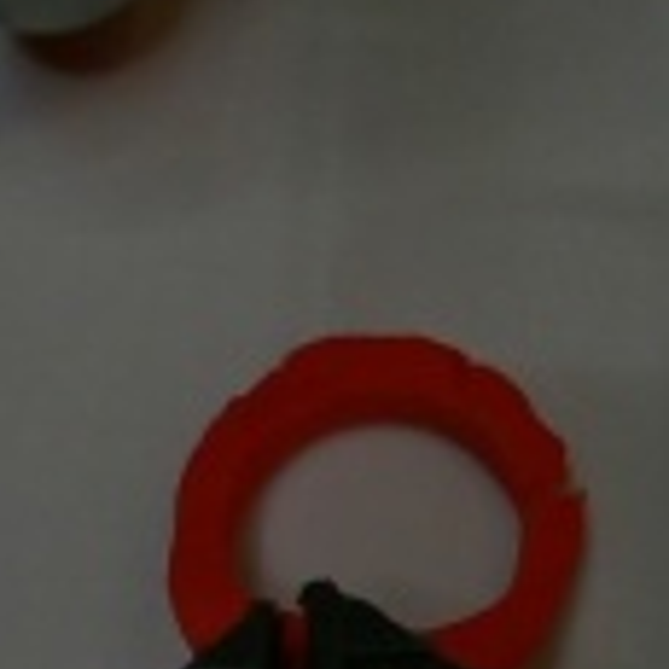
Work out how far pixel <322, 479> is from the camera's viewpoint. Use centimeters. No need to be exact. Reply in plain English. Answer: The estimated depth of pixel <322, 479> from the camera is 17 centimeters.
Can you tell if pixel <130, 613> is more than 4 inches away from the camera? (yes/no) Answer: Yes.
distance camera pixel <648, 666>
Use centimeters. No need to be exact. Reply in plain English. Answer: Relative to the camera, pixel <648, 666> sits at a depth of 16 centimeters.
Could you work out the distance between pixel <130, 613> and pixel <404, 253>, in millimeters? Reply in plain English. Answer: The straight-line distance between pixel <130, 613> and pixel <404, 253> is 82 millimeters.
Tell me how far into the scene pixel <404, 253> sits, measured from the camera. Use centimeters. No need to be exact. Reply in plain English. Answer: The camera is separated from pixel <404, 253> by 20 centimeters.
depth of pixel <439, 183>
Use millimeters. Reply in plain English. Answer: Pixel <439, 183> has a depth from the camera of 208 millimeters.
